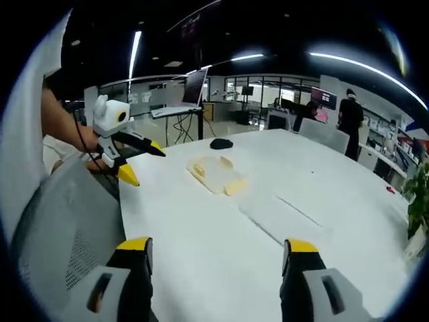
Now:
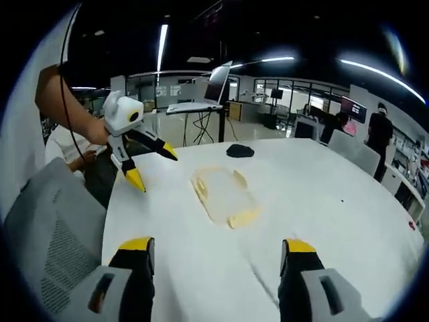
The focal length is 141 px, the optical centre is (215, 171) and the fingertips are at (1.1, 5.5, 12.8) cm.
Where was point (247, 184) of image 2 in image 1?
[232, 165]
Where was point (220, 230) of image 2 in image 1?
[220, 197]
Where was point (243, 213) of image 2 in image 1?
[234, 184]
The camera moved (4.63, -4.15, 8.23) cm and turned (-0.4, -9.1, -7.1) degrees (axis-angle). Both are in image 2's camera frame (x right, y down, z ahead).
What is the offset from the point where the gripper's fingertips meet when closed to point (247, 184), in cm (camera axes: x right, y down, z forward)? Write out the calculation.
Match in image 1: (232, 165)
Lens distortion: small
Without the rotation = (232, 165) rotated by (0.4, 9.1, 7.1) degrees = (256, 167)
Shift in y = 167 - 184 = -17 px
Pixels from centre = 167 - 171 = -4 px
Depth = (focal length × move down - pixels from centre × move ahead) / shift = (141 × (-4.15) - (-4) × 8.23) / (-17) = (-585.15 - (-32.92)) / (-17) = -552.23 / (-17) = 32.5 cm
Right of the camera ≈ 7.5 cm
Down from the camera ≈ 3.1 cm
Offset = (right, down, depth) - fingertips = (7.5, 3.1, 32.5) - (1.1, 5.5, 12.8) = (6.4, -2.4, 19.7) cm
Is that point where the fingertips would close? no
